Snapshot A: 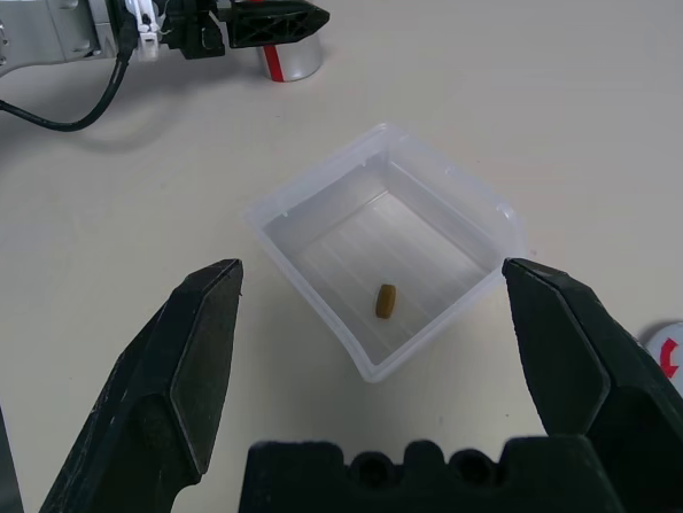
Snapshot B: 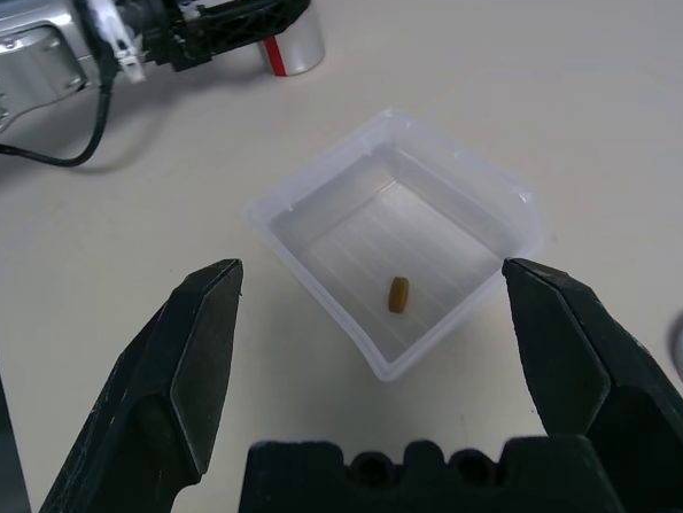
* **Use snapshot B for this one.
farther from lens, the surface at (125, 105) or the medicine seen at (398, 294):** the surface at (125, 105)
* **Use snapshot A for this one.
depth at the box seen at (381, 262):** 27.7cm
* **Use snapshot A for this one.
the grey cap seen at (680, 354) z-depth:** 22.4cm
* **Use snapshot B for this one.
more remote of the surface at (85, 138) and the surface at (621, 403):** the surface at (85, 138)
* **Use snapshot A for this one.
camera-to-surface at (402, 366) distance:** 23.9cm
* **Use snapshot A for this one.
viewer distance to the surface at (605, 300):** 24.7cm
